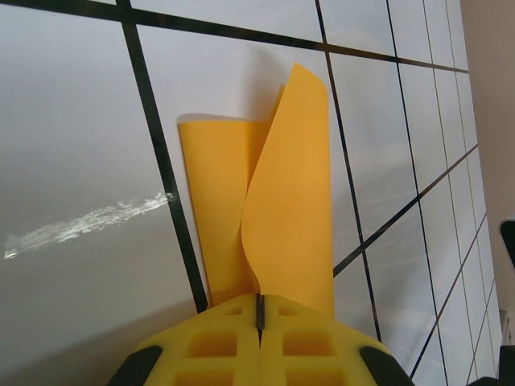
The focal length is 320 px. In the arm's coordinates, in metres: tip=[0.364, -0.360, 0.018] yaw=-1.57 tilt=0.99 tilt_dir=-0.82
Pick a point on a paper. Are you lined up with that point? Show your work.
Paper: at (258, 174)
Where the gripper would land if lowered vertically: (240, 306)
Offset right in the picture ≈ 0.000 m
Offset up in the picture ≈ 0.041 m
Picture right, in the arm's axes = (cos(yaw), sin(yaw)) = (cos(-1.57), sin(-1.57)) = (0.001, -1.000)
Picture up, in the arm's axes = (-sin(yaw), cos(yaw)) = (1.000, 0.001)
Move = offset right × picture right + offset up × picture up = 0.000 × (0.001, -1.000) + 0.041 × (1.000, 0.001) = (0.041, 0.000) m
Goal = tip + move = (0.364, -0.360) + (0.041, 0.000) = (0.405, -0.360) m
Length of the move = √(0.041² + 0.000²) = 0.041 m
Lined up (within 0.02 m)? 0.041 ≥ 0.02, so no
